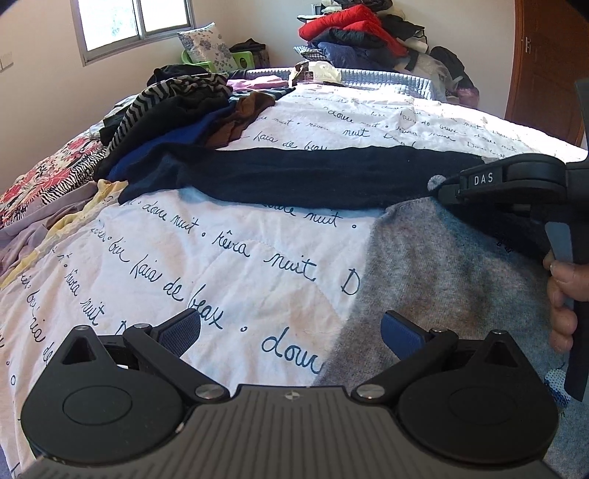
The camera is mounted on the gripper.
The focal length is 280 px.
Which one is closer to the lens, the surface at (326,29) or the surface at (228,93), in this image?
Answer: The surface at (228,93) is nearer.
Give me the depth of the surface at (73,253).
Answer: The surface at (73,253) sits about 26.3 centimeters away.
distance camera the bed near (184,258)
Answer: It's about 23.8 centimeters away.
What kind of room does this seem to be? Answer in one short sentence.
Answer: It seems to be a bedroom.
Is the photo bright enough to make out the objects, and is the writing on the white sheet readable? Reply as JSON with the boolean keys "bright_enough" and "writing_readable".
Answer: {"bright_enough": true, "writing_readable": true}
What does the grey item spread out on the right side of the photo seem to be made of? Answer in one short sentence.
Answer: It seems to be made of soft fabric.
